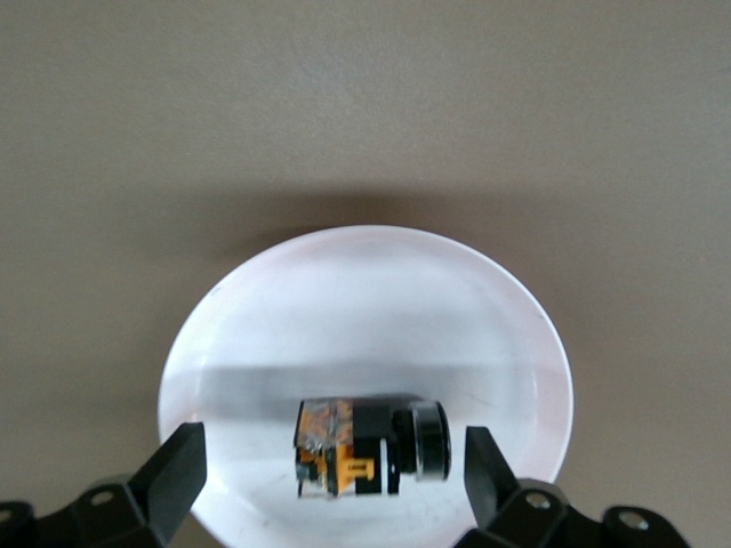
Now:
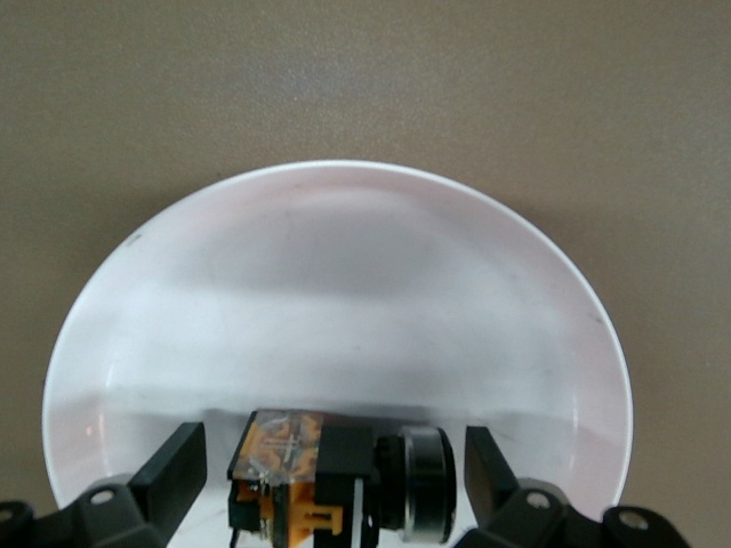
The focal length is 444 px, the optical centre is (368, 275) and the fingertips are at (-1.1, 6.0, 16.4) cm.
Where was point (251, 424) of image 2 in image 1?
[302, 410]
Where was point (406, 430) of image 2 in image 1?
[412, 405]
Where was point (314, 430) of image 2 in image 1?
[347, 410]
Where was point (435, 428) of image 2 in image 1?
[434, 402]
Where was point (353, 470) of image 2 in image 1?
[378, 434]
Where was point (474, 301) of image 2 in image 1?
[453, 308]
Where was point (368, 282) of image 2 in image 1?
[376, 301]
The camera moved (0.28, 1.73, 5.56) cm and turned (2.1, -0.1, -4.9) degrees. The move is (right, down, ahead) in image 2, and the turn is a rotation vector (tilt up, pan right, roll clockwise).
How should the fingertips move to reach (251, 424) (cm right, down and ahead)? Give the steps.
In image 1: (302, 410)
Lens distortion: small
Corrected for the turn = (302, 410) rotated by (-2.1, 0.1, 4.9) degrees = (290, 422)
Disparity in x = 290 - 251 = 39 px
Pixels from centre = 290 - 368 = -78 px
Depth = (focal length × move right - pixels from centre × move ahead) / disparity = (444 × 0.28 - (-78) × 5.56) / 39 = (124.32 - (-433.68)) / 39 = 558 / 39 = 14.3 cm
Right of the camera = (x - centre x) × depth / focal length = (251 - 368) × 14.3 / 444 = -3.8 cm
Down from the camera = (y - centre y) × depth / focal length = (424 - 275) × 14.3 / 444 = 4.8 cm
From the fingertips = (right, down, depth) - fingertips = (-3.8, 4.8, 14.3) - (-1.1, 6.0, 16.4) = (-2.7, -1.2, -2.1) cm
Would the fingertips close on that exact spot? maybe
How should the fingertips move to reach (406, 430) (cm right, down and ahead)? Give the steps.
In image 1: (412, 405)
Lens distortion: small
Corrected for the turn = (412, 405) rotated by (-2.1, 0.1, 4.9) degrees = (401, 426)
Disparity in x = 401 - 406 = -5 px, too small to triangulate
Depth by eye ≈ 14.5 cm
Right of the camera = (x - centre x) × depth / focal length = (406 - 368) × 14.5 / 444 = 1.2 cm
Down from the camera = (y - centre y) × depth / focal length = (430 - 275) × 14.5 / 444 = 5.1 cm
From the fingertips = (right, down, depth) - fingertips = (1.2, 5.1, 14.5) - (-1.1, 6.0, 16.4) = (2.3, -0.9, -1.9) cm
Would the fingertips close on that exact spot? maybe
